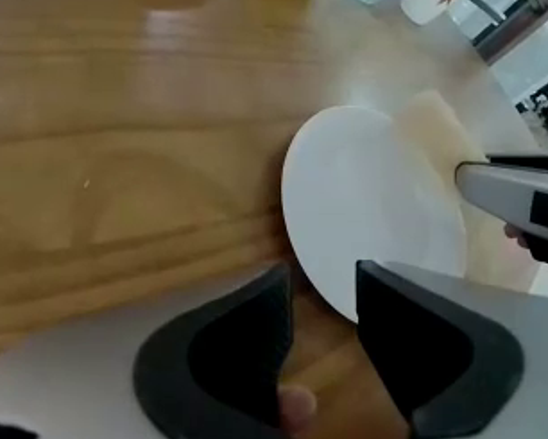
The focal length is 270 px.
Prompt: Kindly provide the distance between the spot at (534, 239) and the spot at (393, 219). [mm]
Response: approx 89 millimeters

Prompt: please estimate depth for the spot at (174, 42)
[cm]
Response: About 14.8 centimeters.

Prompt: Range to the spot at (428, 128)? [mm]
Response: It's roughly 162 millimeters from the lens.

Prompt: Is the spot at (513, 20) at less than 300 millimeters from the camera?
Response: No.

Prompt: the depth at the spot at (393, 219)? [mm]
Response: Around 173 millimeters.

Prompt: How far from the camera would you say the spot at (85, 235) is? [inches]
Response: It's 4.4 inches away.

